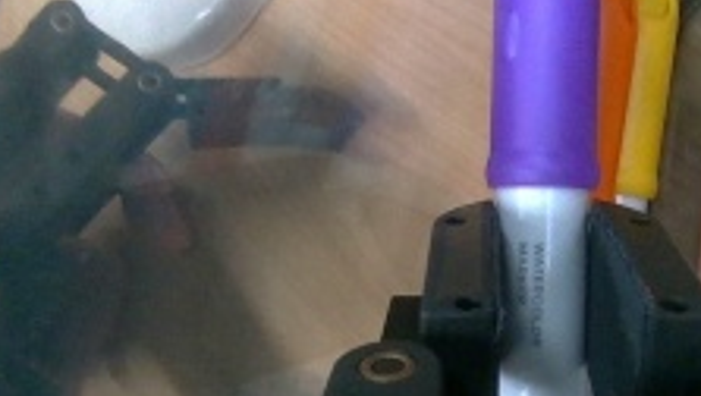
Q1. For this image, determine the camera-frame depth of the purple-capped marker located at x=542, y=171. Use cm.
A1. 9.8 centimetres

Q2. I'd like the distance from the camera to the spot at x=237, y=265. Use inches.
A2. 8.3 inches

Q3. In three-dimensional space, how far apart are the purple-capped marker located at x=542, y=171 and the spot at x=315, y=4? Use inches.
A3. 4.8 inches

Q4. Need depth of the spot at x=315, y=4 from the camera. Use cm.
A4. 20.2 centimetres

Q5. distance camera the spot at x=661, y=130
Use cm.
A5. 13.3 centimetres

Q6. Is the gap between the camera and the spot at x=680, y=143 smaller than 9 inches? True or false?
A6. true

